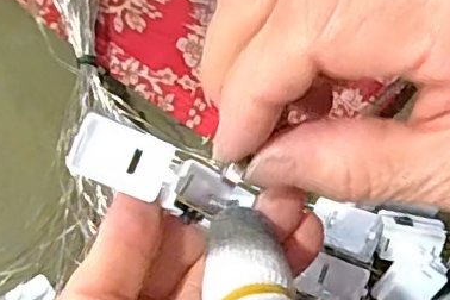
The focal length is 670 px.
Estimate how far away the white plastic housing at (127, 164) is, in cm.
18.8
